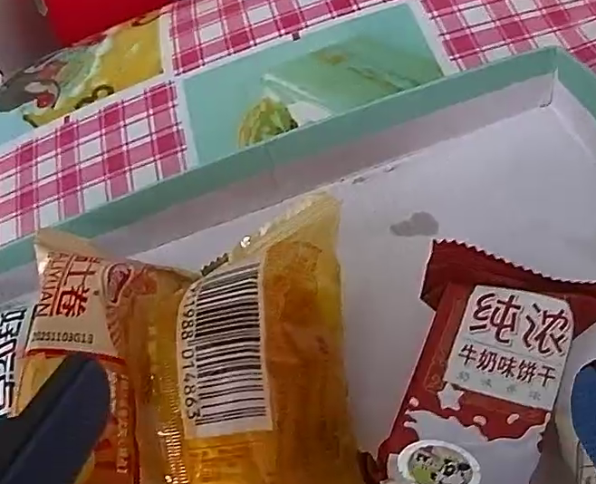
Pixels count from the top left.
1. From this vantage point, how far off is the spot at pixel (298, 301)? Reply in plain English.
The range from the camera to the spot at pixel (298, 301) is 14.1 cm.
2. Could you check which is nearer to the camera, the spot at pixel (50, 168) or the spot at pixel (563, 255)? Reply in plain English.
From the camera's viewpoint, the closer of the spot at pixel (50, 168) and the spot at pixel (563, 255) is the spot at pixel (563, 255).
3. depth from camera for the spot at pixel (425, 150)
Reply in plain English.
Seen from the camera, the spot at pixel (425, 150) lies at a depth of 21.1 cm.
4. Which has the larger distance to the camera, the spot at pixel (59, 205) or the spot at pixel (387, 290)? Reply in plain English.
Given the spot at pixel (59, 205) and the spot at pixel (387, 290), the farther one from the lens is the spot at pixel (59, 205).
